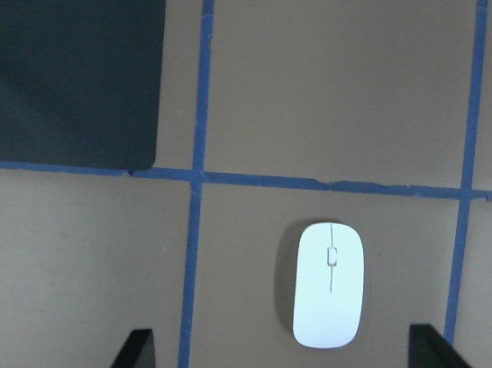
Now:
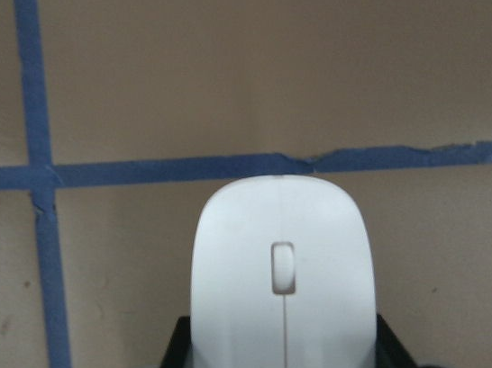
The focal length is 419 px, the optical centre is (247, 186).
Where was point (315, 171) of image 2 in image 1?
[330, 190]
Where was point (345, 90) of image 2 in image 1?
[349, 152]
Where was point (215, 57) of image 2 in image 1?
[289, 129]
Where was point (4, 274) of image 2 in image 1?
[171, 221]
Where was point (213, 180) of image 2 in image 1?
[280, 188]
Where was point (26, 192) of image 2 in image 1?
[188, 182]
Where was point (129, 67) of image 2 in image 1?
[246, 129]
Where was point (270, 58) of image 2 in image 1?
[315, 132]
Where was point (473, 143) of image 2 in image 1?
[408, 185]
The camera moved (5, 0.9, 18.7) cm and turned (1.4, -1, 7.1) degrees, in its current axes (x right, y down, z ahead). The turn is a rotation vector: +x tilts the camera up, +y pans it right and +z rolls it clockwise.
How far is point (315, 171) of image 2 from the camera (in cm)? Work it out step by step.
In image 1: (330, 190)
Lens distortion: small
With the camera's turn undone = (330, 190) rotated by (-1.4, 1, -7.1) degrees = (338, 189)
Disparity in x = 338 - 315 = 23 px
Pixels from centre = 338 - 247 = 91 px
Depth = (focal length * move right - pixels from centre * move ahead) / disparity = (419 * 5 - 91 * 18.7) / 23 = (2095 - 1701.7) / 23 = 393.3 / 23 = 17.1 cm
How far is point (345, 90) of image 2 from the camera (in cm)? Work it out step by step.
In image 1: (349, 152)
Lens distortion: small
With the camera's turn undone = (349, 152) rotated by (-1.4, 1, -7.1) degrees = (352, 149)
Disparity in y = 149 - 90 = 59 px
Pixels from centre = 149 - 186 = -37 px
Depth = (focal length * move down - pixels from centre * move ahead) / disparity = (419 * 0.9 - (-37) * 18.7) / 59 = (377.1 - (-691.9)) / 59 = 1069 / 59 = 18.1 cm
